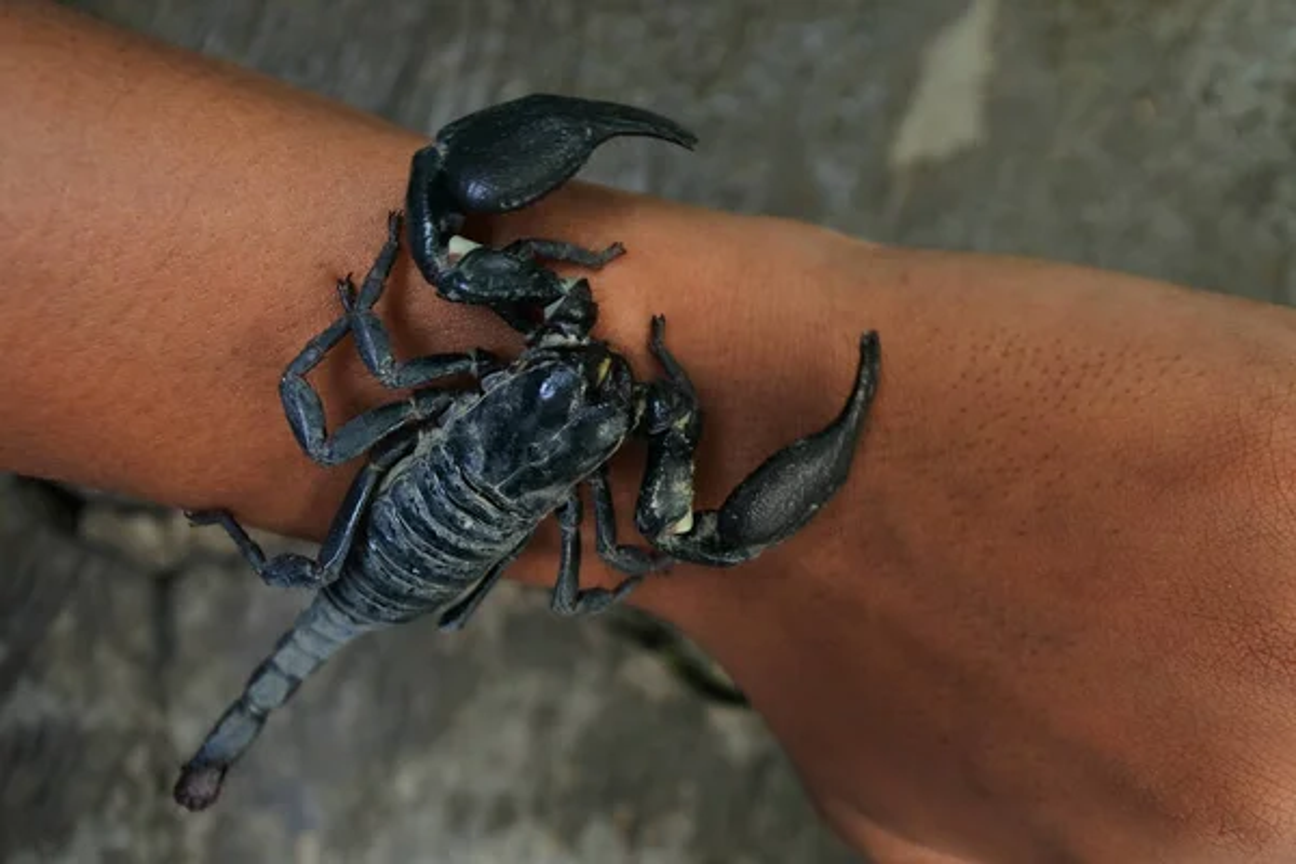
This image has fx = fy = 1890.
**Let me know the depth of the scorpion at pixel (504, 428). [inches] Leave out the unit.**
10.1

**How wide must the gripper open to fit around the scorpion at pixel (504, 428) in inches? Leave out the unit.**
2.6

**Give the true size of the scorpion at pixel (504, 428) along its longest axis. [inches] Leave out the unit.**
4.5

